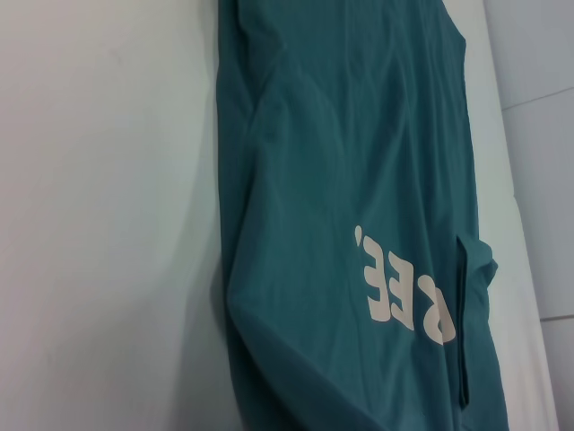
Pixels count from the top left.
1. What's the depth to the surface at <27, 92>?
Looks like 17.3 centimeters.
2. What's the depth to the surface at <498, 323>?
Looks like 61.8 centimeters.
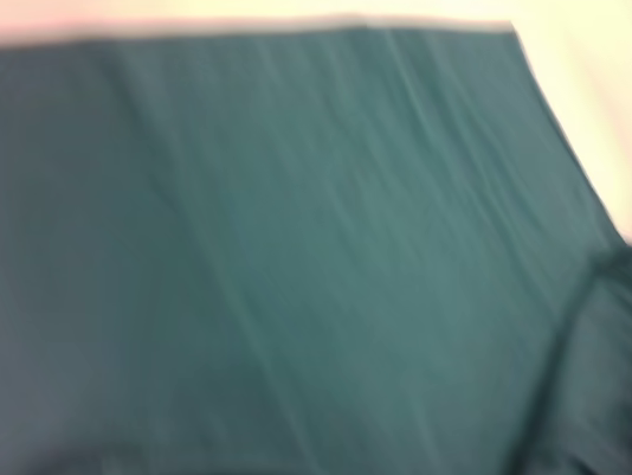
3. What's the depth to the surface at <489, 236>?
Looks like 42.9 centimeters.
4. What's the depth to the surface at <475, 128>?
Looks like 46.3 centimeters.
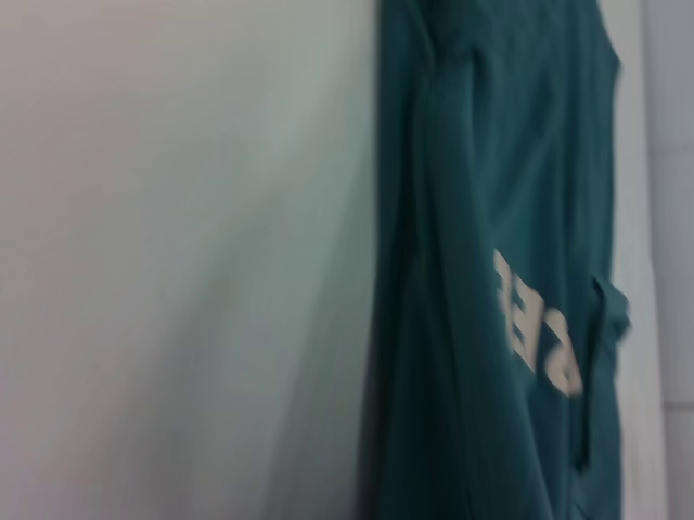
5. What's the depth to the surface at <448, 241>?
Looks like 23.6 centimeters.
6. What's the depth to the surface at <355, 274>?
Looks like 23.7 centimeters.
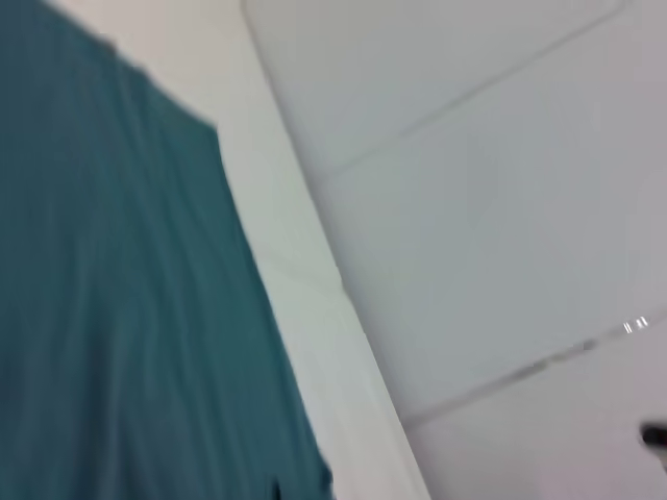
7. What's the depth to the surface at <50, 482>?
Looks like 29.6 centimeters.
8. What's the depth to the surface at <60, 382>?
Looks like 33.1 centimeters.
